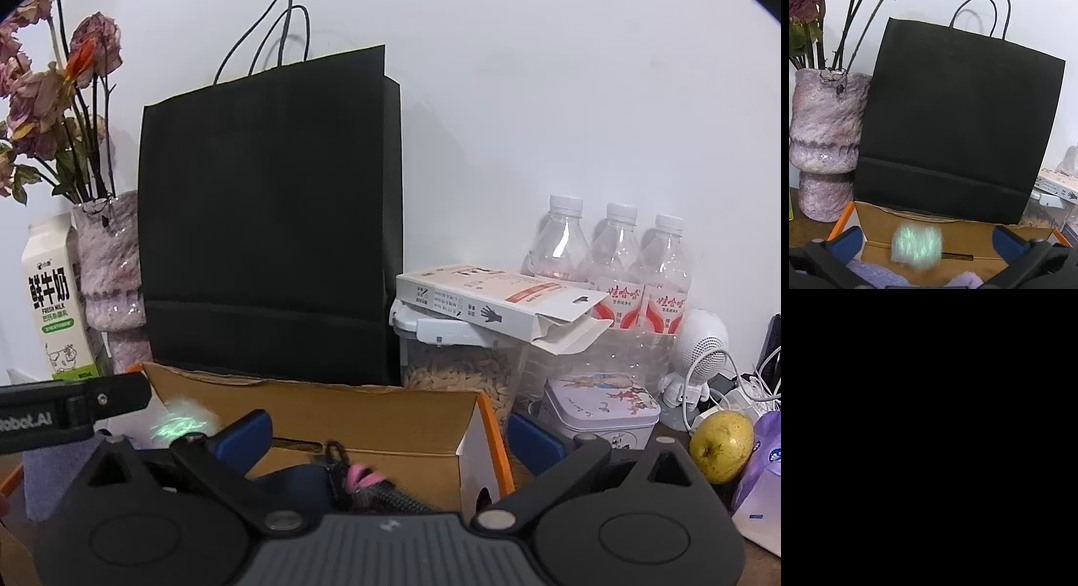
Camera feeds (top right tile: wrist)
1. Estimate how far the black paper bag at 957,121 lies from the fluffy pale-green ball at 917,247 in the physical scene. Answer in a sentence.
The distance is about 17.1 cm.
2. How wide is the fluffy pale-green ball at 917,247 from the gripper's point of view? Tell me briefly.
7.0 cm wide.
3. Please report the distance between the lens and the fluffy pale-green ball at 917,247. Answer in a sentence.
It's about 26.8 cm away.
